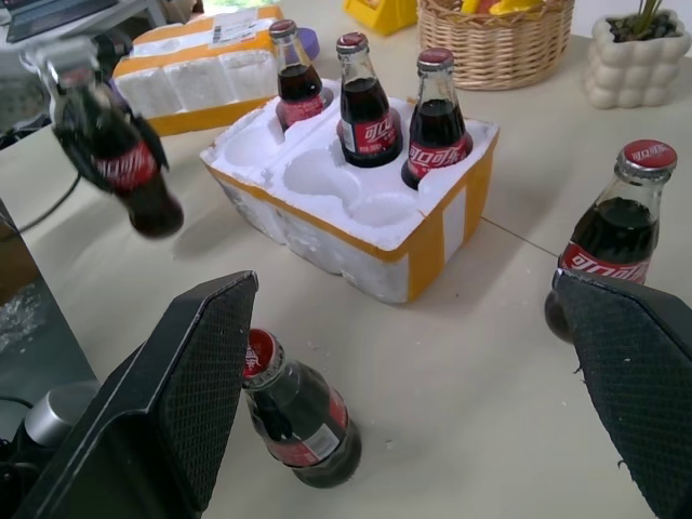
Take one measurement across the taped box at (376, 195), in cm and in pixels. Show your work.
Real span ≈ 28.6 cm
Opposite edges: (206, 150), (478, 223)
Span in the image = √((478 - 206)² + (223 - 150)²) = 282 px
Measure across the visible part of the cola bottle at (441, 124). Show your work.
Real span ≈ 9.0 cm
Opposite edges: (435, 168), (452, 54)
Span in the image = √((452 - 435)² + (168 - 54)²) = 115 px
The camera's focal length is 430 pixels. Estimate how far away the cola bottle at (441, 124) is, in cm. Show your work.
Depth = focal length · real span / span in the image = 430 · 9.0 / 115 = 33.7 cm
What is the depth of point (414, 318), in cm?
39.4
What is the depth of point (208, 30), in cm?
65.0
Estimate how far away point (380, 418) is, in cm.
34.3
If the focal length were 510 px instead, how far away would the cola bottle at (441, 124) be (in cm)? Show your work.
Depth = focal length · real span / span in the image = 510 · 9.0 / 115 = 39.9 cm
